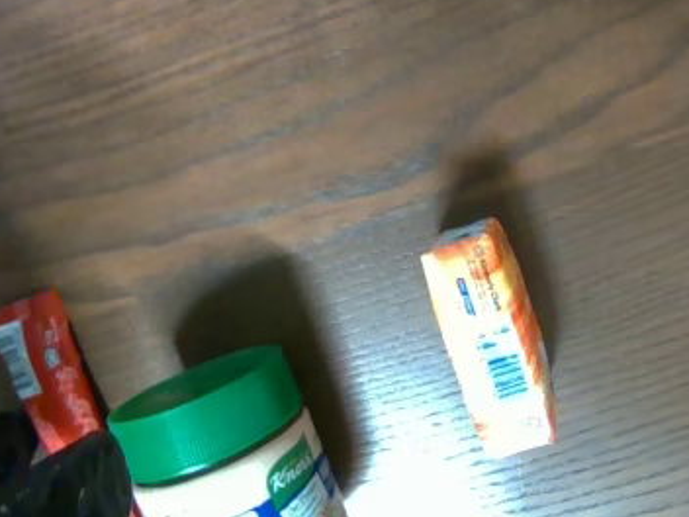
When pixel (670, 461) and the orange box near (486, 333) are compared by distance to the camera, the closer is the orange box near (486, 333).
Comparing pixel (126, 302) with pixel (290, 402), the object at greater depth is pixel (126, 302).
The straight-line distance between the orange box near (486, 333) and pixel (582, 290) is 2.6 inches.
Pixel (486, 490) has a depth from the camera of 10.5 inches.
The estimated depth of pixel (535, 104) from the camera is 9.4 inches.
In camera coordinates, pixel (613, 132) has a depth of 9.2 inches.
